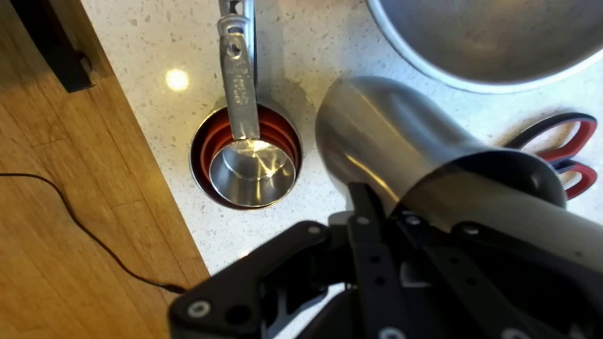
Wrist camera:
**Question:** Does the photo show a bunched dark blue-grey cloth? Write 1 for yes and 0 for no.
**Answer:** 0

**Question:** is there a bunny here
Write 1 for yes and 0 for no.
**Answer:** 0

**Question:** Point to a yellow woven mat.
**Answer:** I'd need a view that shows the yellow woven mat, and this one doesn't.

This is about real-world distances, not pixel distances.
**Question:** I'm wondering how far point 101,246 is from point 62,293.
**Answer:** Approximately 32.5cm.

**Question:** Compare point 314,299 with point 236,85: which one is closer to the camera?
**Answer:** Point 314,299.

**Question:** If I'm looking through this camera, how far away is the cup at 372,127?
**Answer:** Approximately 18.1cm.

